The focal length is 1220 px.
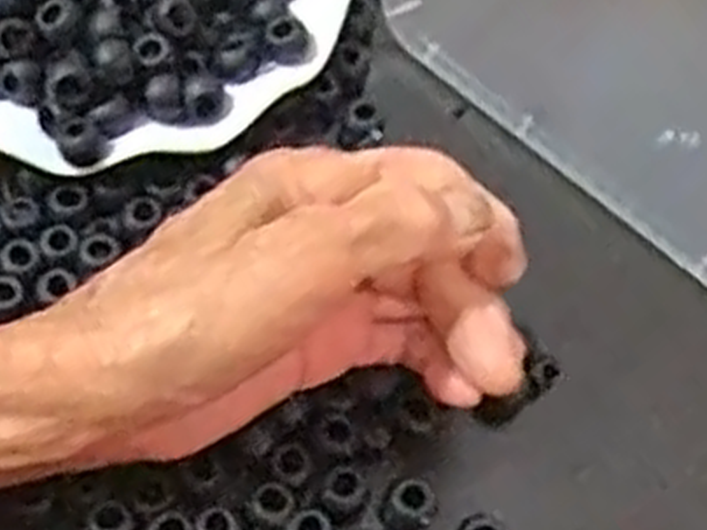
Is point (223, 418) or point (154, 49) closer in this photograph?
point (223, 418)

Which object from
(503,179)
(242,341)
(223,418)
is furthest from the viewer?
(503,179)

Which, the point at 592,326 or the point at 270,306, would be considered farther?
the point at 592,326

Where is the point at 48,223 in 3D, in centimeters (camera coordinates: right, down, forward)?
(-9.8, -1.4, 38.5)

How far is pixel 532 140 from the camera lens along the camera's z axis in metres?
0.439

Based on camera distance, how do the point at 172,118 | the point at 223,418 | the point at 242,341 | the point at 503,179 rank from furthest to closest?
the point at 503,179, the point at 172,118, the point at 223,418, the point at 242,341

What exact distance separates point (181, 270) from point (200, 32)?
0.136 meters

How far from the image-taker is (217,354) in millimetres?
289

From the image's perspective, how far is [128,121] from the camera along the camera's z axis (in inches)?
15.38

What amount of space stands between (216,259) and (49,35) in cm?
13.6

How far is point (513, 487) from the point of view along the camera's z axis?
46.9 centimetres

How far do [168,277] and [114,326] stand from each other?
0.059 feet

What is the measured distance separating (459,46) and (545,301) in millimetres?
99

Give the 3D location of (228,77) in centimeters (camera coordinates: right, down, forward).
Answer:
(-4.2, -6.2, 40.6)

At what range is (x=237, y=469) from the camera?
0.347 metres

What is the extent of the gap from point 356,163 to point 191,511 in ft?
0.354

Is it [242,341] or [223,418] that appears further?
[223,418]

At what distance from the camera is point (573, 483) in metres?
0.468

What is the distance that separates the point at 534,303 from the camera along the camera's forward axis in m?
0.461

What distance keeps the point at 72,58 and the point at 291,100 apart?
0.244 ft

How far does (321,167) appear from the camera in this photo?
0.320m

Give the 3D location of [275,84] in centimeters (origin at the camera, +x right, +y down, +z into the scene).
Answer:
(-2.6, -6.0, 41.2)

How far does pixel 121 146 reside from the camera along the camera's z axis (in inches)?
15.29
